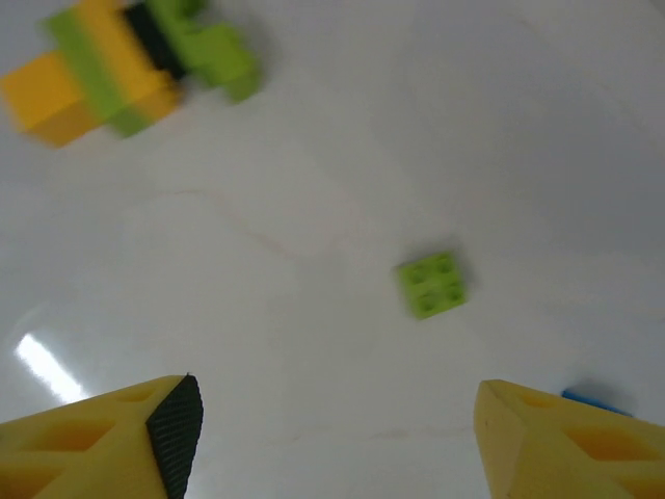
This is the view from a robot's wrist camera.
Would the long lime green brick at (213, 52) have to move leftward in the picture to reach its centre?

no

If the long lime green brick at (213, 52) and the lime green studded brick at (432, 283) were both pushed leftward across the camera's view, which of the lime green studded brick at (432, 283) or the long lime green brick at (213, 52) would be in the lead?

the long lime green brick

